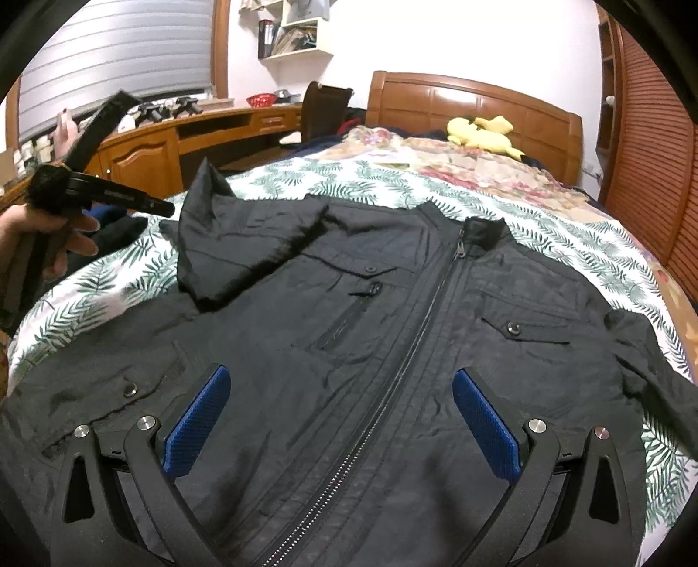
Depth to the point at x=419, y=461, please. 13.3 centimeters
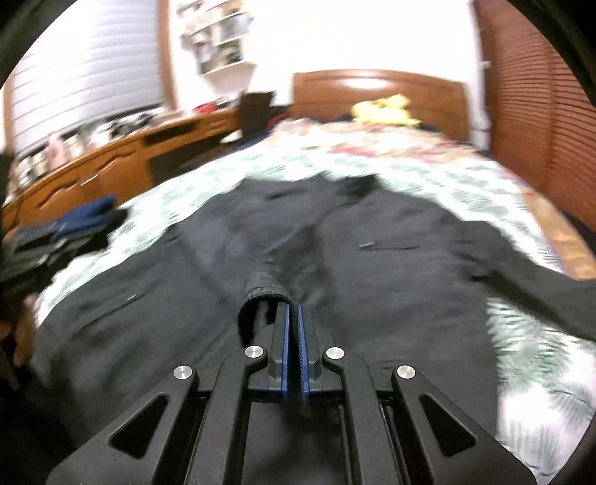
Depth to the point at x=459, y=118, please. 118.0 centimeters
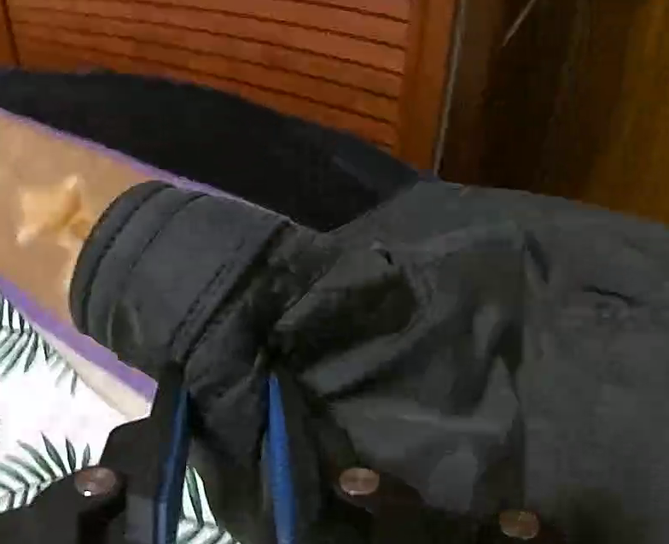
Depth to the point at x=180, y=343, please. 11.4 centimeters
